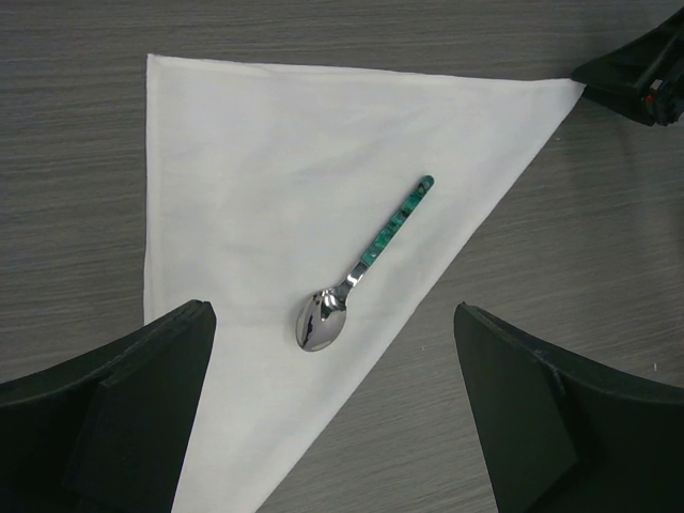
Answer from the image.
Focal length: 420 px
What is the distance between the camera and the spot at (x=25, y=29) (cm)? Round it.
I'd estimate 36 cm.

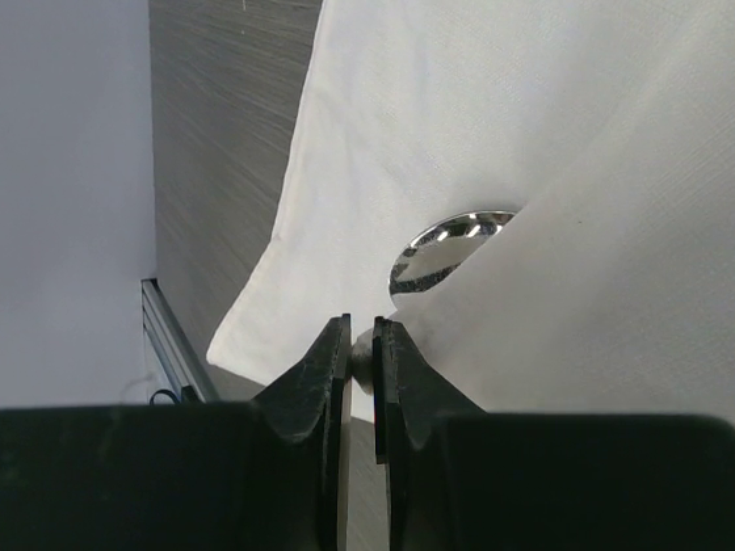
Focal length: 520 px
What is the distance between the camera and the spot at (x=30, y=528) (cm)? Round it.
I'd estimate 3 cm.

